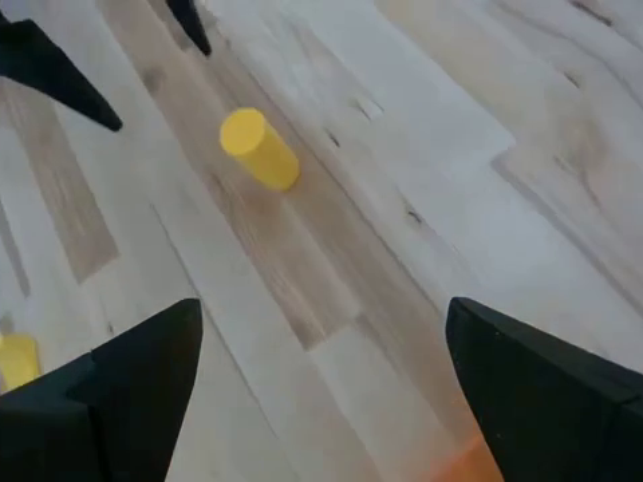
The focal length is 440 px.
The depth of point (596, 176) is 0.248 m.
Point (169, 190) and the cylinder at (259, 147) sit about 0.117 m from each other.
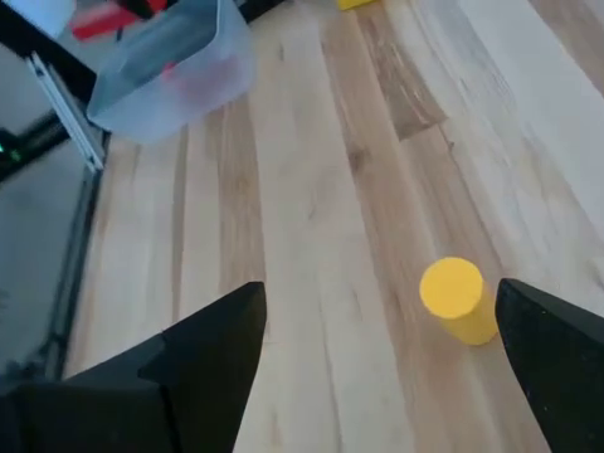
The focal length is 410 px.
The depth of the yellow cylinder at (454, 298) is 0.180 m.
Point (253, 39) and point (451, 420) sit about 0.462 m from each other.
